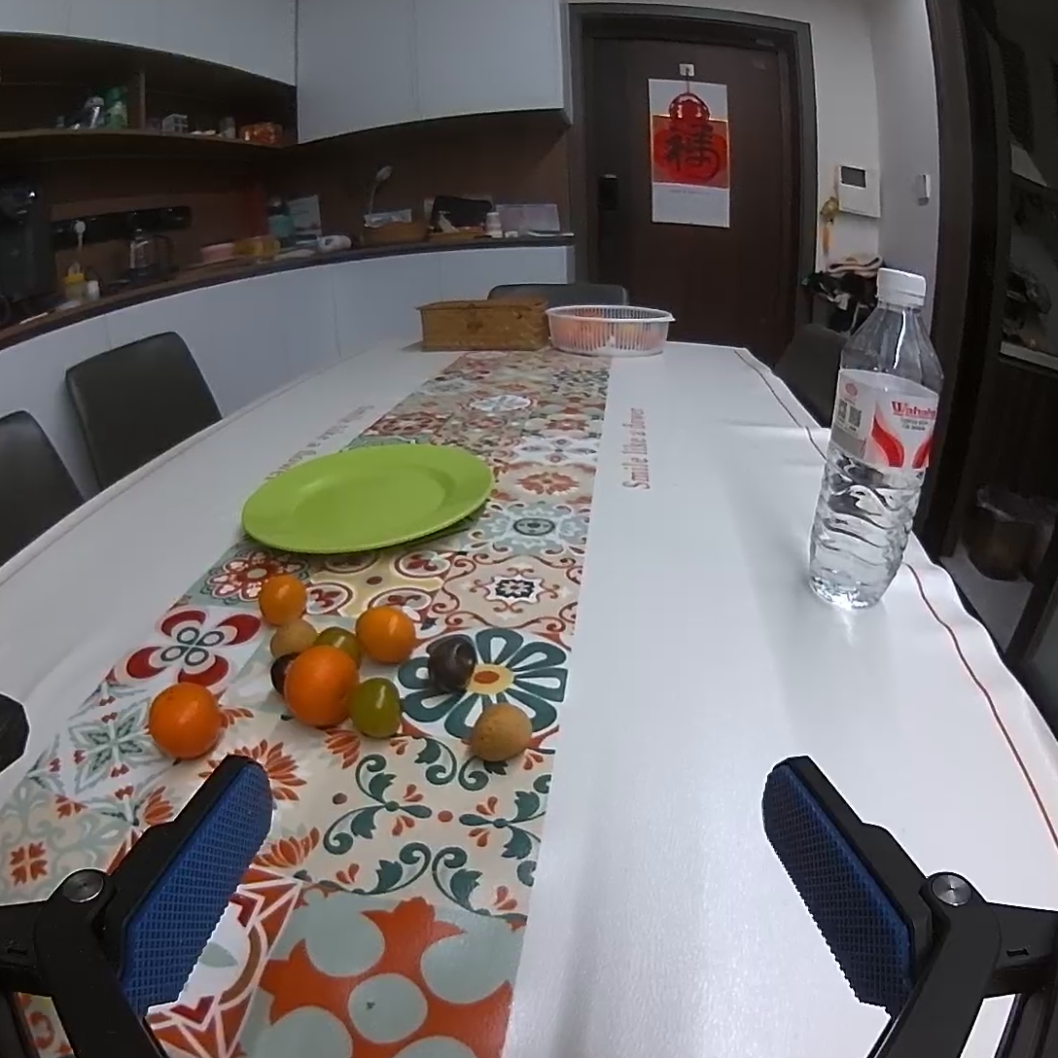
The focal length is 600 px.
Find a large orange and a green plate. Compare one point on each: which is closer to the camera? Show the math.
Large orange: pixel (322, 676), depth ≈ 27.4 cm
Green plate: pixel (370, 496), depth ≈ 52.4 cm
Comparison: 27.4 < 52.4
Closer: large orange
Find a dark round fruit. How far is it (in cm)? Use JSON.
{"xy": [451, 658], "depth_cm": 30.4}
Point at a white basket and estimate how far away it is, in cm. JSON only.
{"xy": [581, 330], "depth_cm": 109.1}
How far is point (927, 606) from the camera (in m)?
0.362
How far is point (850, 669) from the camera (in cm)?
31.3
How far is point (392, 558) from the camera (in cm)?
43.6
